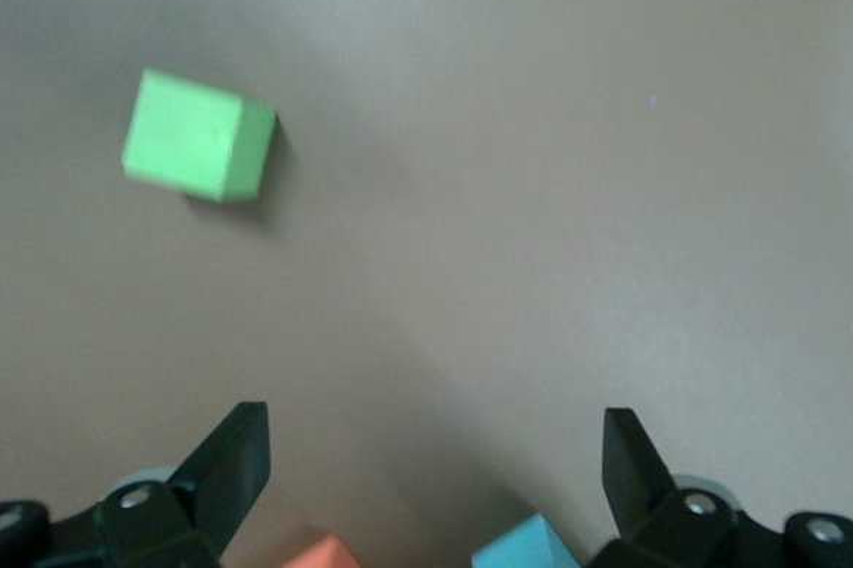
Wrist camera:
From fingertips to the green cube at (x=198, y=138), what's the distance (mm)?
256 millimetres
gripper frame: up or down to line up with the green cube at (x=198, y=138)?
Up
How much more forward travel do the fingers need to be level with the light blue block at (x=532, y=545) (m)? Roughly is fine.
0.21 metres
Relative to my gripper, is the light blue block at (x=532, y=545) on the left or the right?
Right
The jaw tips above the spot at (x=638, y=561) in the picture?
Yes
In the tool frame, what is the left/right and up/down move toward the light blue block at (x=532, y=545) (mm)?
Right by 51 millimetres and down by 179 millimetres
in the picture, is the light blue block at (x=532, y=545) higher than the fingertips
No
